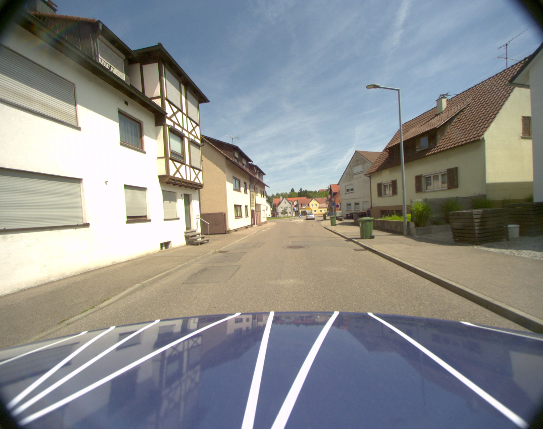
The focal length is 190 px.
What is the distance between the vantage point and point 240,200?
20.2 metres

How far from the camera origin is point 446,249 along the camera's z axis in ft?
22.3

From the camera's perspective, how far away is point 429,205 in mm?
9641

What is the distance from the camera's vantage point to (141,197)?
8.00 meters

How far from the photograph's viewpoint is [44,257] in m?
4.84

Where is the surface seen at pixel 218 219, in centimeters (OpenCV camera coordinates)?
(-475, 23, 1677)

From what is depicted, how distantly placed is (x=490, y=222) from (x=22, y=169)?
44.4 ft

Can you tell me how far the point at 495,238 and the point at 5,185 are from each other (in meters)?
13.9

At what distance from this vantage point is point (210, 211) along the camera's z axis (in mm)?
16988

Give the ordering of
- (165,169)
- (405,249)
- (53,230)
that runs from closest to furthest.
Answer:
1. (53,230)
2. (405,249)
3. (165,169)

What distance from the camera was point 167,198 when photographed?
9474 mm

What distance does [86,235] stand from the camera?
19.1 feet

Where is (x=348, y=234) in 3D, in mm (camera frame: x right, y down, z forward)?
(4966, 1195, 12549)

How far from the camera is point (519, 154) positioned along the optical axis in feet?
36.6

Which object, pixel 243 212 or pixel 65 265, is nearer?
pixel 65 265

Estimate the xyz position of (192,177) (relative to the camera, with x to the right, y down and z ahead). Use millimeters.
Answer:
(-4481, -2189, 10672)

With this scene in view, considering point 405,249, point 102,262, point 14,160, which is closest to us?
point 14,160

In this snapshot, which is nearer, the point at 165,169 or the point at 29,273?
the point at 29,273

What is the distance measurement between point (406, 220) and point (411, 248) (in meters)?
4.96

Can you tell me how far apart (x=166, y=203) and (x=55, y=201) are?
4350 millimetres

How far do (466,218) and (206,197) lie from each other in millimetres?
16460

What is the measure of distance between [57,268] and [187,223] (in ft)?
20.7

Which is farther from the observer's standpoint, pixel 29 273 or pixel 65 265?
pixel 65 265
